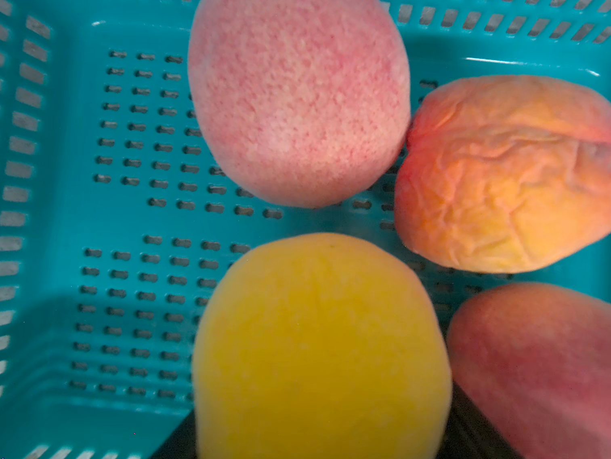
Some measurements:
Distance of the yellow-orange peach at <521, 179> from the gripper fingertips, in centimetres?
Approximately 8.4 centimetres.
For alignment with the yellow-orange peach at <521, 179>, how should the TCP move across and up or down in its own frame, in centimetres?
Move 5.1 centimetres to the right and 6.6 centimetres up.
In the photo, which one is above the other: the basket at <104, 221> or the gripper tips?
In the photo, the basket at <104, 221> is above the gripper tips.
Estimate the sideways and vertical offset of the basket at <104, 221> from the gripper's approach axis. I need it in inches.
The sideways and vertical offset from the gripper's axis to the basket at <104, 221> is 4.7 inches to the left and 1.1 inches up.
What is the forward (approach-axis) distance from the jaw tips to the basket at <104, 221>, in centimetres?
About 6.4 centimetres, forward only.
